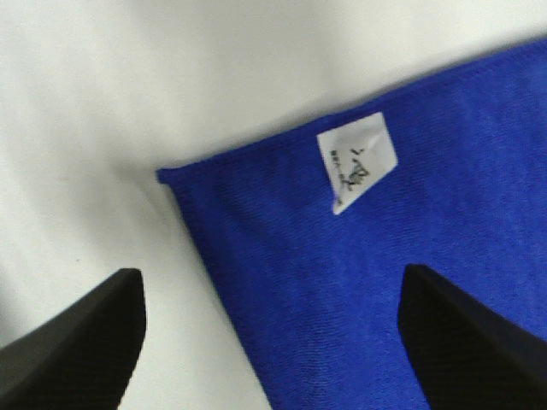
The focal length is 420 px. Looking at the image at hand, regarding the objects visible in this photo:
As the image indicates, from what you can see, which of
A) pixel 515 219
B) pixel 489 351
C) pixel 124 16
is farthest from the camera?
pixel 515 219

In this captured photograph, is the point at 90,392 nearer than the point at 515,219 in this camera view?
Yes

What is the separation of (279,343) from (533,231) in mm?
118

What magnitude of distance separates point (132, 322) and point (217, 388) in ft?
0.304

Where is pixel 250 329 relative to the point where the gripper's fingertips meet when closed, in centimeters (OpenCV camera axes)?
(-0.9, 2.8, 5.6)

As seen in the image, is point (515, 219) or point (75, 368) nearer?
point (75, 368)

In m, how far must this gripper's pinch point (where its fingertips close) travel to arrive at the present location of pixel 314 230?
0.053

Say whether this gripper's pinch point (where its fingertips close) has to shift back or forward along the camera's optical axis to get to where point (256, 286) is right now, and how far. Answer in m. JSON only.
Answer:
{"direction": "forward", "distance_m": 0.052}

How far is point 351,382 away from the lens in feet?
0.625

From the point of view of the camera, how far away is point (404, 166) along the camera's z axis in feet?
0.545

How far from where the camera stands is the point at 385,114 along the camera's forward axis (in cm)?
15.9

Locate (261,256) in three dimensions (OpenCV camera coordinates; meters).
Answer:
(-0.004, 0.028, 0.170)

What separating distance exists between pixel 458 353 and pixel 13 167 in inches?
5.91

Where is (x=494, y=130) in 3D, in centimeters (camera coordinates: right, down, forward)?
(8.8, -2.2, 16.9)

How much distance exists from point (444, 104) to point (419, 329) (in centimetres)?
9.2

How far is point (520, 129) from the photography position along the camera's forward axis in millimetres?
170

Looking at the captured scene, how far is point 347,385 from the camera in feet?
0.625

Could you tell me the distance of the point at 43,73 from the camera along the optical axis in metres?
0.144

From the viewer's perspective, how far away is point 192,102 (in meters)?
0.152

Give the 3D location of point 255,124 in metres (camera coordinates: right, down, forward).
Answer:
(-0.006, -0.023, 0.157)

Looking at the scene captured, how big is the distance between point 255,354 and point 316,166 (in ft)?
0.278

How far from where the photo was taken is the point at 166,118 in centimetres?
15.3

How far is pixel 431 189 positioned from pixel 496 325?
3.55 inches

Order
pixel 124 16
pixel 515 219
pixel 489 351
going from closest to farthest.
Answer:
pixel 489 351 < pixel 124 16 < pixel 515 219

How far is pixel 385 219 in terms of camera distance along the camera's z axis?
6.78 inches

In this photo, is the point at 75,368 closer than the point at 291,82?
Yes

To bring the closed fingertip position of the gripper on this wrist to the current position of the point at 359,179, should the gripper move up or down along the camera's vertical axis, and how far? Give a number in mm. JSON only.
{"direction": "up", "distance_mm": 34}
